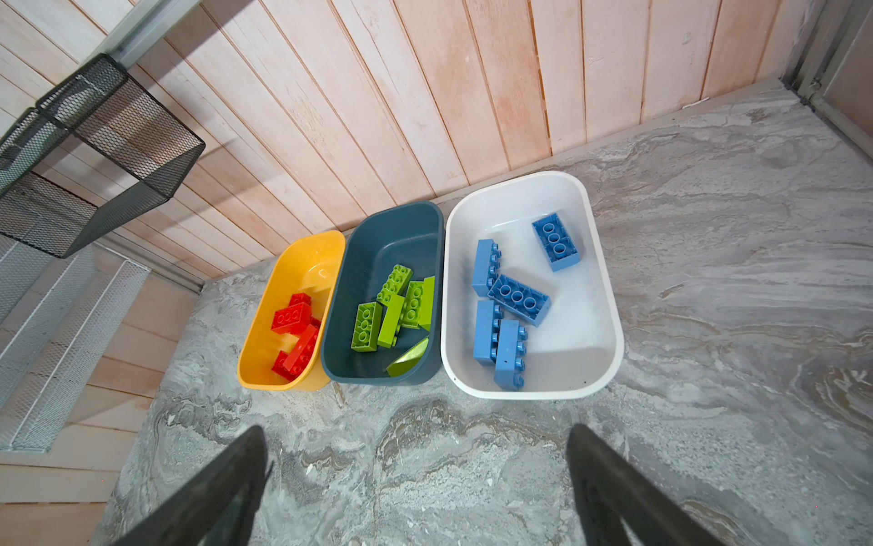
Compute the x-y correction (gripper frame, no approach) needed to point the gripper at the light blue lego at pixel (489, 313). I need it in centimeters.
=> 8 centimeters right, 11 centimeters down
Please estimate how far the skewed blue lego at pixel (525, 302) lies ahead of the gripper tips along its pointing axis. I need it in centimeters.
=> 24 centimeters
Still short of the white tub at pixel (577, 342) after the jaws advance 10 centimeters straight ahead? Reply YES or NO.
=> YES
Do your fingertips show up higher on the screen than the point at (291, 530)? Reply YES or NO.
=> YES
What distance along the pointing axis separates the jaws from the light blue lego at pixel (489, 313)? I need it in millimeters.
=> 234 millimeters
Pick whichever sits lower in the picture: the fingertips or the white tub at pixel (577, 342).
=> the fingertips
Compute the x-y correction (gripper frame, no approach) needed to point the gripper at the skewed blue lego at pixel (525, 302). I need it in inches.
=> 5 inches right, 4 inches down
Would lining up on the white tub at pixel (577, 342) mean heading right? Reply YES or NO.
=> YES
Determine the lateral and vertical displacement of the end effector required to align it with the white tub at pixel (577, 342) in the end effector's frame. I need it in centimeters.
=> 17 centimeters right, 13 centimeters down
